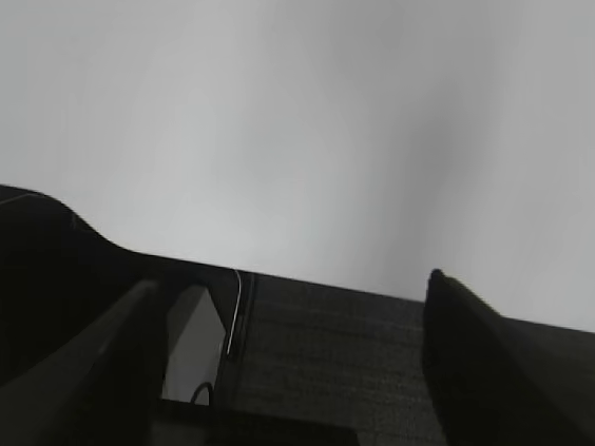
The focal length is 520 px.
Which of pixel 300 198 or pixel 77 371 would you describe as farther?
pixel 300 198

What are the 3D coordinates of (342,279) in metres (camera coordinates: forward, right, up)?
(0.298, 0.026, -0.033)

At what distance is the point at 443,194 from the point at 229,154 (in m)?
0.123

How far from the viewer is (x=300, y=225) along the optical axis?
29.3 centimetres

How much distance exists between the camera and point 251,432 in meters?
0.290

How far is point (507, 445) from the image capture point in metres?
0.082

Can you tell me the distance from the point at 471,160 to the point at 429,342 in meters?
0.196

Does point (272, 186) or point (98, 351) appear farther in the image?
point (272, 186)

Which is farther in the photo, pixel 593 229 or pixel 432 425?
pixel 432 425

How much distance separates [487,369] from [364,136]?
0.693 ft

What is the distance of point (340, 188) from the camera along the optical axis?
0.291 m

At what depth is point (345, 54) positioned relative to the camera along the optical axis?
0.921 feet

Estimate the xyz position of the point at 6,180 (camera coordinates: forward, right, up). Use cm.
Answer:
(28.6, -15.9, 2.3)

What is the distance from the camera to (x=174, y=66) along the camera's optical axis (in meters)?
0.279

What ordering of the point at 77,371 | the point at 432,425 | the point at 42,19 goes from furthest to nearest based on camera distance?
the point at 432,425 > the point at 42,19 > the point at 77,371

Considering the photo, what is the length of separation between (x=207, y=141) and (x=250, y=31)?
0.211ft

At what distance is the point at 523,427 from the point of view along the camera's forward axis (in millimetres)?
77

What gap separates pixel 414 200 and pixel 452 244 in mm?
33

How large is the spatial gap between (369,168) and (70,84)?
0.169 meters

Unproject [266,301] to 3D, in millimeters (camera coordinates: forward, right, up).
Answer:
(1114, -67, -167)

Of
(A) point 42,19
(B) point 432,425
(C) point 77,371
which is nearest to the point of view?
(C) point 77,371

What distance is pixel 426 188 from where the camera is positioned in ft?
0.958

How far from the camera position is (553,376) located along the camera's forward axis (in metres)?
0.080
